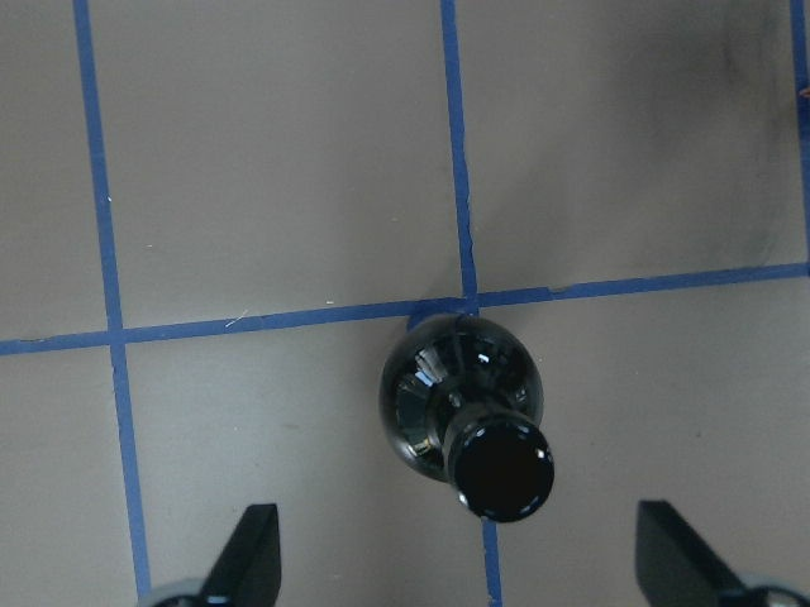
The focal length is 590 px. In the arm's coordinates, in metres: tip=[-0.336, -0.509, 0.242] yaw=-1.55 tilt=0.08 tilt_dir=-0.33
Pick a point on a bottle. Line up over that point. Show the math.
Bottle: at (460, 386)
Going straight down, the gripper lands at: (434, 445)
Error right in the picture ≈ 0.009 m
Error up in the picture ≈ 0.026 m
Picture right, in the arm's axes = (cos(yaw), sin(yaw)) = (cos(-1.55), sin(-1.55)) = (0.021, -1.000)
Picture up, in the arm's axes = (-sin(yaw), cos(yaw)) = (1.000, 0.021)
Move = error right * picture right + error up * picture up = 0.009 * (0.021, -1.000) + 0.026 * (1.000, 0.021) = (0.026, -0.008) m
Goal = tip + move = (-0.336, -0.509) + (0.026, -0.008) = (-0.310, -0.517) m
Distance to move = sqrt(0.026^2 + (-0.008)^2) = 0.027 m
Lined up to begin with (within 0.02 m)? 0.027 >= 0.02, so no
